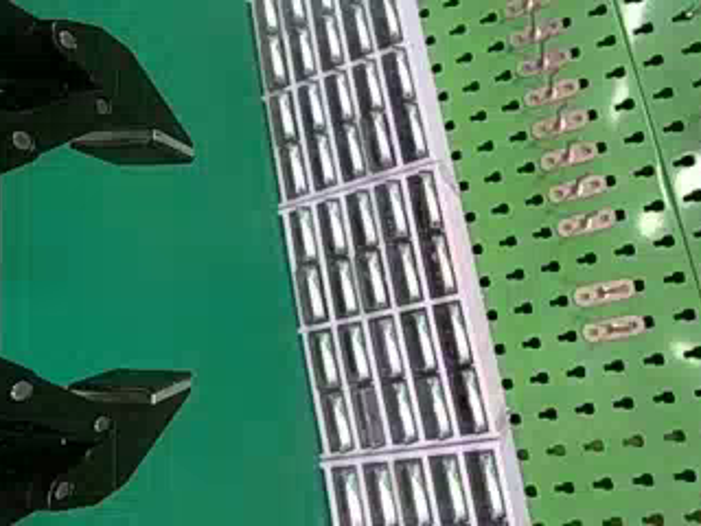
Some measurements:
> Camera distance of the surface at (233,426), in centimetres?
Somewhere near 48.4 cm.
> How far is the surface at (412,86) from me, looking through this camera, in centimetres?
It's about 58.9 cm away.
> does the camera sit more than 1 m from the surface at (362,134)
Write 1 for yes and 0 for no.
0
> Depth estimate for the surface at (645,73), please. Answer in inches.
The surface at (645,73) sits about 24.5 in away.
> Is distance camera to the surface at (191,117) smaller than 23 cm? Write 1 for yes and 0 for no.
0
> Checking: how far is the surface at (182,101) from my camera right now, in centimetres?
Approximately 52.5 cm.
